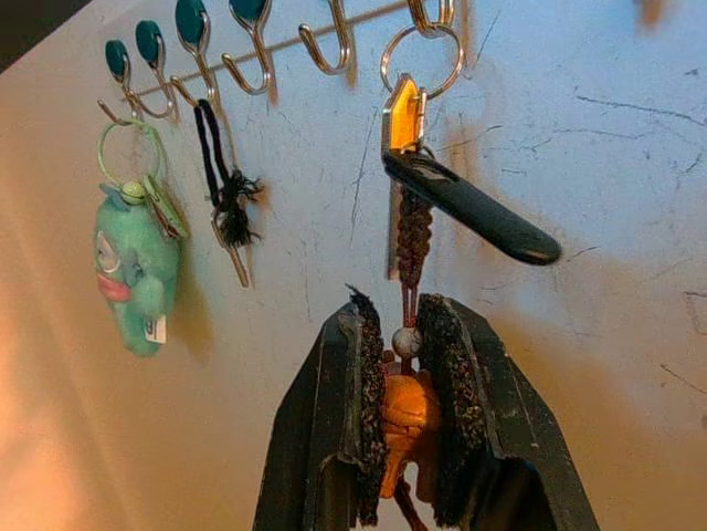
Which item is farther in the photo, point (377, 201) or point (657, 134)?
point (377, 201)

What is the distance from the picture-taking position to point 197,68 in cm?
19.7

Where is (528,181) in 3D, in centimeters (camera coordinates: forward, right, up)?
(11.6, 4.6, 2.1)

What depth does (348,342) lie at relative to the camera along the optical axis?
8.9cm

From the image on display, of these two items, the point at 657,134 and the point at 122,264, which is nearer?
the point at 657,134

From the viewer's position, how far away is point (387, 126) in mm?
91

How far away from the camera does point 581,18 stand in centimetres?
9.7

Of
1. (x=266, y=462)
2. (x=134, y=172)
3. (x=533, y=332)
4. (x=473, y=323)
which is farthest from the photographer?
(x=134, y=172)

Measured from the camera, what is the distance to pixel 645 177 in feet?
0.324

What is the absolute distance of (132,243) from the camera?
0.243m

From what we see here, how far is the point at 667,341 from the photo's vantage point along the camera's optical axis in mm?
107

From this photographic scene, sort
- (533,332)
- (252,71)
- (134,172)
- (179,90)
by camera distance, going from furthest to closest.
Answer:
(134,172) → (179,90) → (252,71) → (533,332)

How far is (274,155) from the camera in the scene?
7.20 inches

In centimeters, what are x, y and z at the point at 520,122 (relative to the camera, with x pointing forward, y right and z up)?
(11.2, 4.2, 3.5)

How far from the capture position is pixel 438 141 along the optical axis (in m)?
0.129

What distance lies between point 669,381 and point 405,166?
0.283 feet

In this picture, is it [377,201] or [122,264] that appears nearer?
[377,201]

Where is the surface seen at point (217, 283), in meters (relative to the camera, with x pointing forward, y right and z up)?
(0.256, -0.077, -0.013)

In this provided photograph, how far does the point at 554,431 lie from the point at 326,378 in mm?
38

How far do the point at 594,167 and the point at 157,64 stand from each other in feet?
0.661

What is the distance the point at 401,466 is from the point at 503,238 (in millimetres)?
49

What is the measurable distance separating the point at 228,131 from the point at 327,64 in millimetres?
72

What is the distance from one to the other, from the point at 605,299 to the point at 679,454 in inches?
1.71
